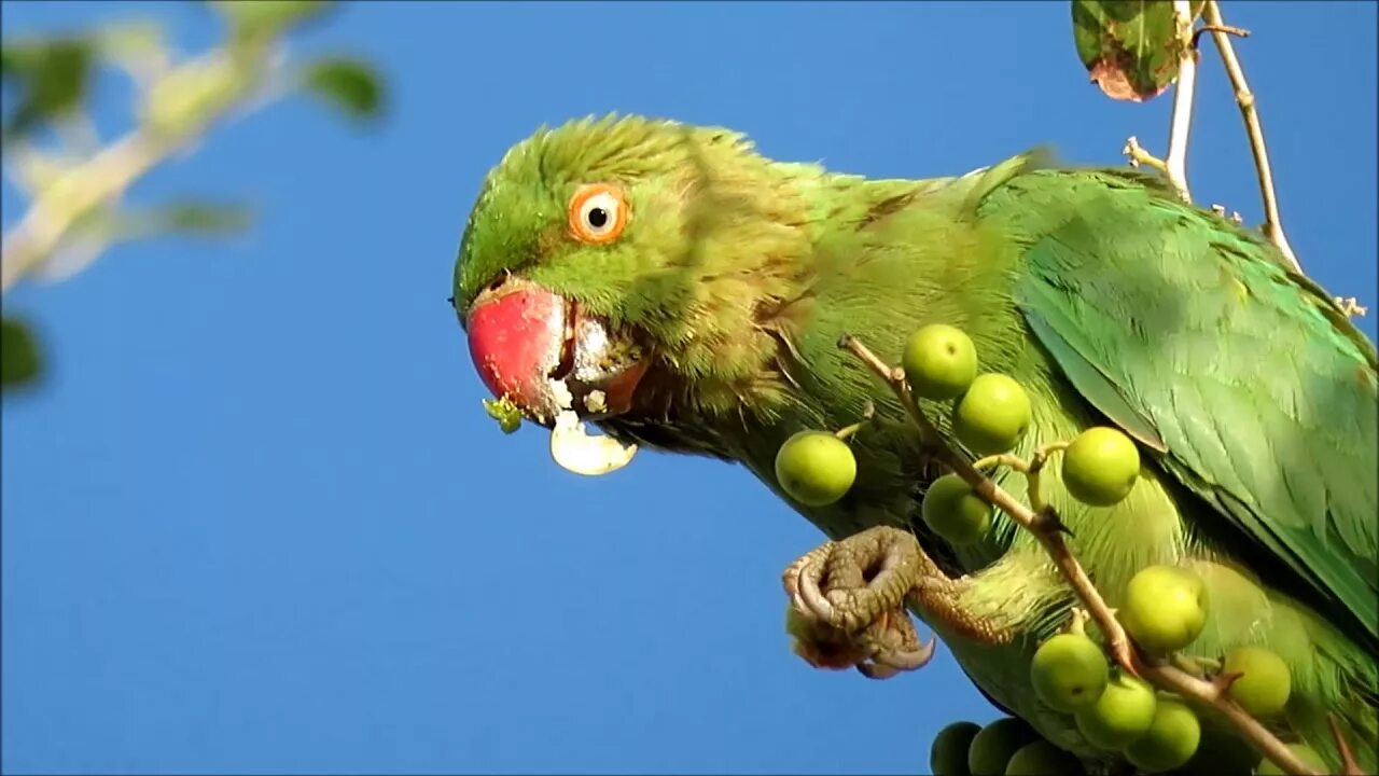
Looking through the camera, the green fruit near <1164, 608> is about 273 millimetres away.
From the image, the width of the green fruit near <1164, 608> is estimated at 11 millimetres.
